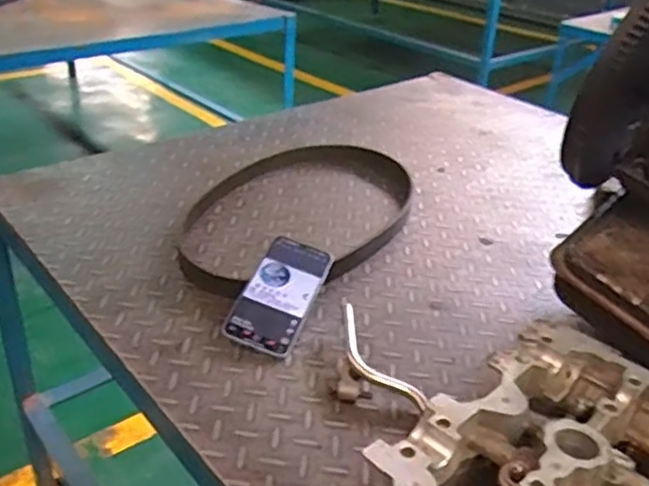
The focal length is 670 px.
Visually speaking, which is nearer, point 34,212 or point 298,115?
point 34,212

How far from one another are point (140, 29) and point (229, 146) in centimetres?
70.6

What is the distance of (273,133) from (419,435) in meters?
0.70

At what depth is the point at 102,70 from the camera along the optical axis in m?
2.49

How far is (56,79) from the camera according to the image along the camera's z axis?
2.45 m

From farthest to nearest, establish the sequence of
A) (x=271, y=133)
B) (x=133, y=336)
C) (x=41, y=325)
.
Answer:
1. (x=41, y=325)
2. (x=271, y=133)
3. (x=133, y=336)

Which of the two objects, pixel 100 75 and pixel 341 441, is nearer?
pixel 341 441

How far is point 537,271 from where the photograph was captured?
2.815ft

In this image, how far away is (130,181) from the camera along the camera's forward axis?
38.09 inches

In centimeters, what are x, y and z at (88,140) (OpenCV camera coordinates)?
(-90.7, -39.5, 254.6)

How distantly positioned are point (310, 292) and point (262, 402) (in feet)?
0.49

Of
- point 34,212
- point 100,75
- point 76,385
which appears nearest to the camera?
point 34,212

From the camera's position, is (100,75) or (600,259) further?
(100,75)

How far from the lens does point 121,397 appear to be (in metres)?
1.27

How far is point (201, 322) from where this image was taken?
731 mm

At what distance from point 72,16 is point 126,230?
2.838 ft

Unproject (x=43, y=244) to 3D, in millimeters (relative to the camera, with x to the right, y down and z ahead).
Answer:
(-345, 2, 816)

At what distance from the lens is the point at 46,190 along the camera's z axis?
0.92 metres

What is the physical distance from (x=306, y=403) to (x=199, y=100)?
223.5cm

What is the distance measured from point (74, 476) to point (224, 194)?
1.701 feet

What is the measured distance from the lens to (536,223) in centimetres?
94.1

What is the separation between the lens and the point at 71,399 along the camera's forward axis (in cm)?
119.0

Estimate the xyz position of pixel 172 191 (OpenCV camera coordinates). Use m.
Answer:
(-0.216, -0.074, 0.951)
